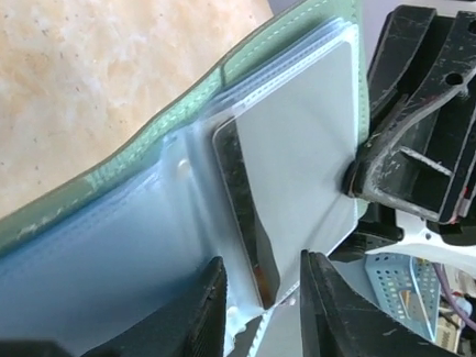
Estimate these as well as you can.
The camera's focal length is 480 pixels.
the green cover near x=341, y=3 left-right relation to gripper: Right.
